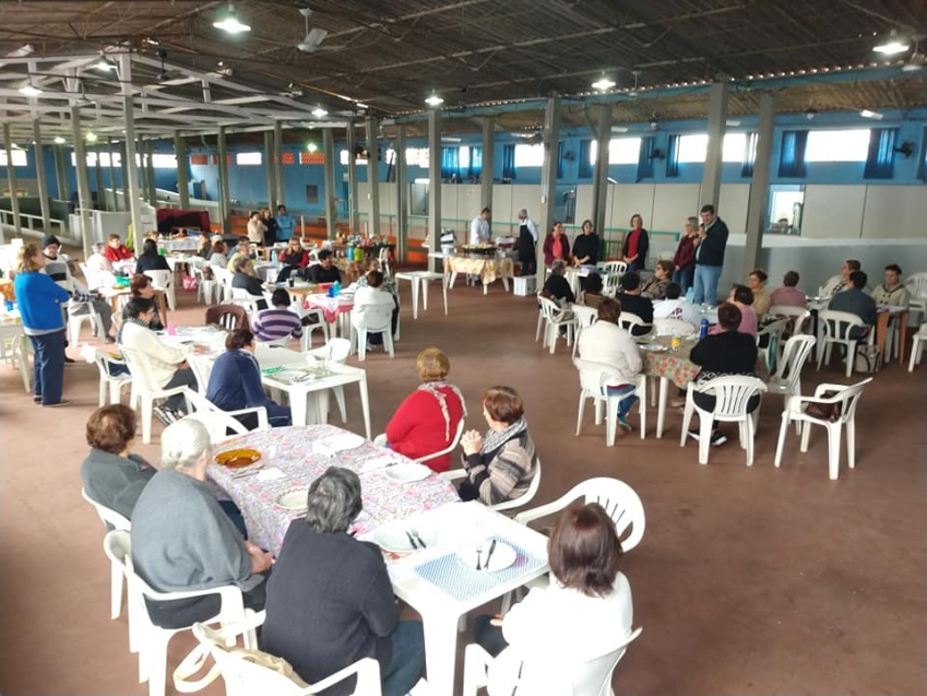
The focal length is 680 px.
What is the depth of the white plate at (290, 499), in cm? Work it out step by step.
Opposite edges: (276, 499), (307, 499)
Real size ≈ 11.9 cm
Apparent size = 307 - 276 = 31 px
Depth = focal length * real size / apparent size = 680 * 11.9 / 31 = 261.0 cm
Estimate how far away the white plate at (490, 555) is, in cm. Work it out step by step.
Opposite edges: (460, 560), (516, 551)
Real size ≈ 18.9 cm
Apparent size = sqrt((516 - 460)^2 + (560 - 551)^2) = 57 px
Depth = focal length * real size / apparent size = 680 * 18.9 / 57 = 225.5 cm
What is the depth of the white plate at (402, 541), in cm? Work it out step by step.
Opposite edges: (370, 536), (433, 544)
Real size ≈ 22.3 cm
Apparent size = sqrt((433 - 370)^2 + (544 - 536)^2) = 64 px
Depth = focal length * real size / apparent size = 680 * 22.3 / 64 = 236.9 cm
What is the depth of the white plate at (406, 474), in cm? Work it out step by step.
Opposite edges: (386, 475), (432, 471)
Real size ≈ 19.3 cm
Apparent size = sqrt((432 - 386)^2 + (475 - 471)^2) = 46 px
Depth = focal length * real size / apparent size = 680 * 19.3 / 46 = 285.3 cm
